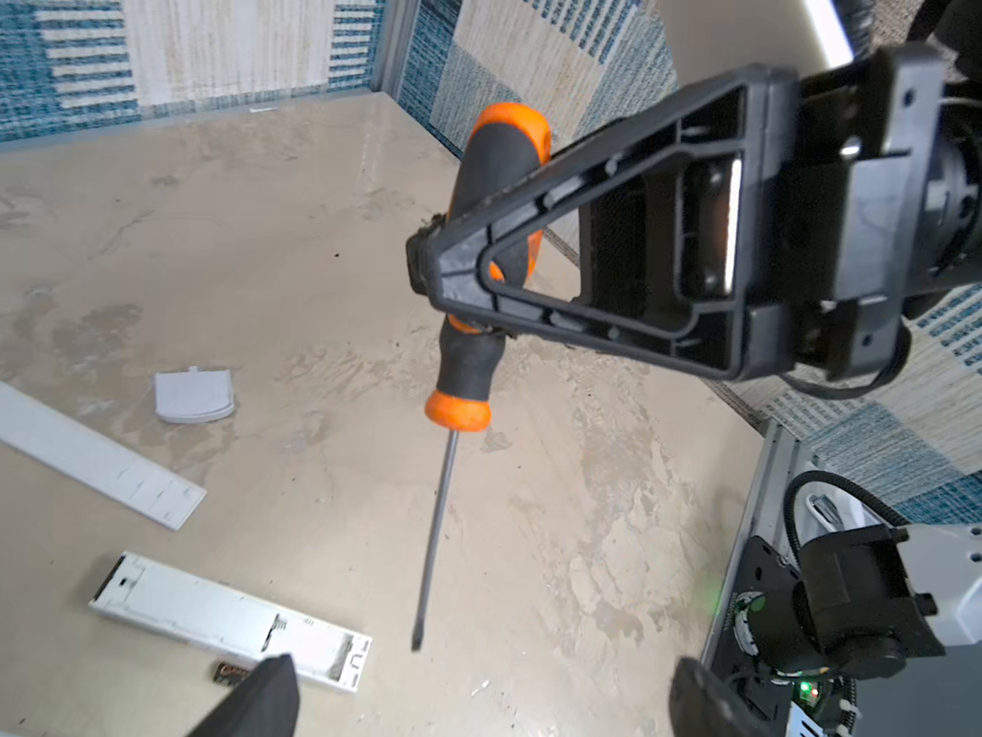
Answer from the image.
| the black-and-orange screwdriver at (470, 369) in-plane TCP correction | 1mm left / 38mm up |
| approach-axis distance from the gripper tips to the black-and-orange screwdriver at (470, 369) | 62mm |
